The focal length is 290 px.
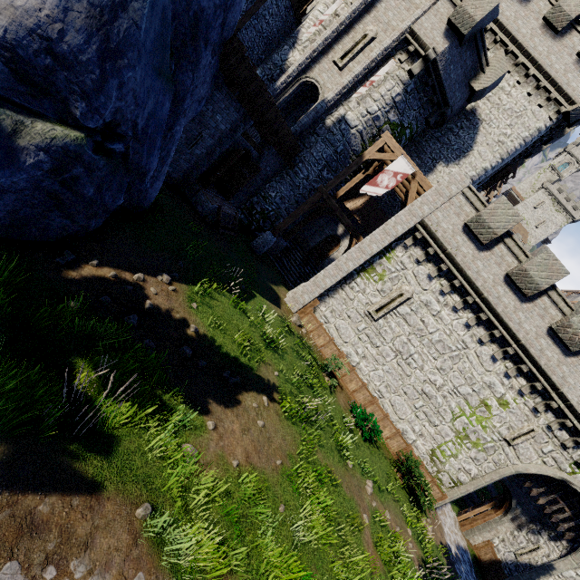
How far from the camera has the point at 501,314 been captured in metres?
13.7

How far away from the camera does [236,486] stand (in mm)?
6203

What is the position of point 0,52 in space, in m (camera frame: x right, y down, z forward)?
(-4.20, -3.45, 4.21)

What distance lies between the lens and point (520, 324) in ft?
44.4

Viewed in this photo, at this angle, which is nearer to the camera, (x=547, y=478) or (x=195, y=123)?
(x=195, y=123)

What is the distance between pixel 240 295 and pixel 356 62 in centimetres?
1569

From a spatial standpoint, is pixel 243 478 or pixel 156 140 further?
pixel 156 140

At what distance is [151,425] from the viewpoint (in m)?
5.34

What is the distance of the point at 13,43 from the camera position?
167 inches

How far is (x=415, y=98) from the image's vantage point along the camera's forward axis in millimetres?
17188

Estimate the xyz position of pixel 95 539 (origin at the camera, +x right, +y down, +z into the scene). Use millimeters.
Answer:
(-2370, 3044, 3535)

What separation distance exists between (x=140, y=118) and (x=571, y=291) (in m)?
76.6

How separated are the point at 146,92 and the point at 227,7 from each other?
4.47m

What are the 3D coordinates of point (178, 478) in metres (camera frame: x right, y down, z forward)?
(-1.81, 3.06, 4.72)

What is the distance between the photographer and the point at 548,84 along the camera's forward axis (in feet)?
58.3

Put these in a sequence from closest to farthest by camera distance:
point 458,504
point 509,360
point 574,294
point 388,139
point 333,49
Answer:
1. point 509,360
2. point 388,139
3. point 333,49
4. point 458,504
5. point 574,294

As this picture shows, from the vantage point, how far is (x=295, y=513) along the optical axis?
712 cm

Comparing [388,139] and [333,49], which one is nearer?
[388,139]

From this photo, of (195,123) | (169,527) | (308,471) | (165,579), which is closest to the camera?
(165,579)

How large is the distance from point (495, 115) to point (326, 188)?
1274cm

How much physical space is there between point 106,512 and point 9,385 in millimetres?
2064

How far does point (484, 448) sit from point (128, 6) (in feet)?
67.2

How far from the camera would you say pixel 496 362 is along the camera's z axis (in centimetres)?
1434
